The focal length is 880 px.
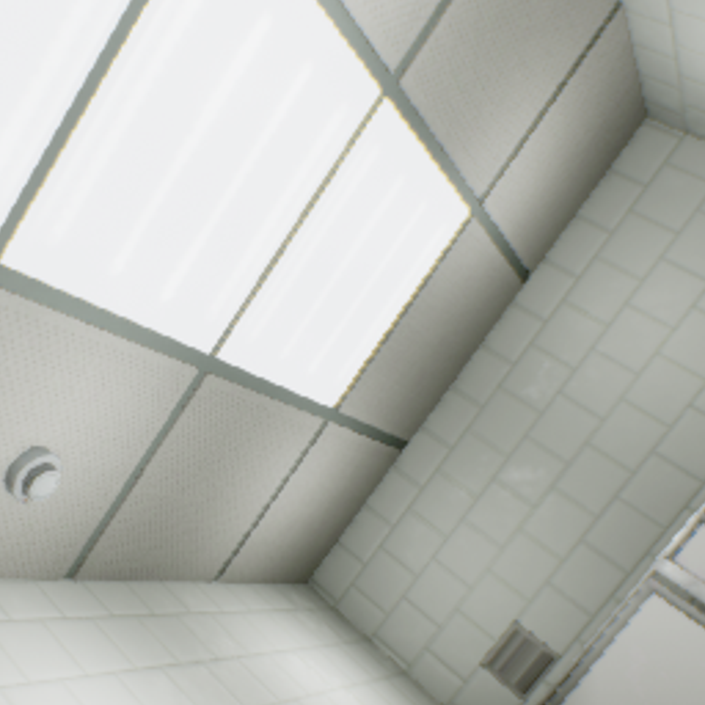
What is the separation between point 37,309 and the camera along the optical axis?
2128 millimetres

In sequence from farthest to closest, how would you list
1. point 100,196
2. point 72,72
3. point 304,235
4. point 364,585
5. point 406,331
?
point 364,585, point 406,331, point 304,235, point 100,196, point 72,72

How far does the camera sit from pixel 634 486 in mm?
4226

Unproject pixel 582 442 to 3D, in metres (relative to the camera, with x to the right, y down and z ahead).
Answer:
(1.02, 0.45, 4.35)

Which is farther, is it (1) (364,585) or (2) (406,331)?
(1) (364,585)

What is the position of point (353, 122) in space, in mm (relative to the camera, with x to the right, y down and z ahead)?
(-25, -671, 2780)

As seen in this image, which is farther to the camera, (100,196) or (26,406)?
(26,406)

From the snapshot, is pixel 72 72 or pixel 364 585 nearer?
pixel 72 72

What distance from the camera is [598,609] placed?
4.14m

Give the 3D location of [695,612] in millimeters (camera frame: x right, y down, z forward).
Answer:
(991, 795, 2784)

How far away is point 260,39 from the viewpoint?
2283 millimetres

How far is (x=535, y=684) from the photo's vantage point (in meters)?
4.14

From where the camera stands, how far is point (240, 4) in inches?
85.5

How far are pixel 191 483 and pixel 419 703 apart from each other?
1.72 metres

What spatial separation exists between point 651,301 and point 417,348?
3.73 feet

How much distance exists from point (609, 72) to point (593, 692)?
2482 millimetres

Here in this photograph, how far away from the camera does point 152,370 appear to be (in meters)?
2.63

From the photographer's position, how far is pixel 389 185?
10.3 feet

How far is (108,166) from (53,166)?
0.50 feet

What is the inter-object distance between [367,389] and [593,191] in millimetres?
1586

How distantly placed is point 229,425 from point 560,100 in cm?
184

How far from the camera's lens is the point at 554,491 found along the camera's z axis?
4.34 meters

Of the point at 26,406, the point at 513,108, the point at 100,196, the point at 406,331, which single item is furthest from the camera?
the point at 406,331
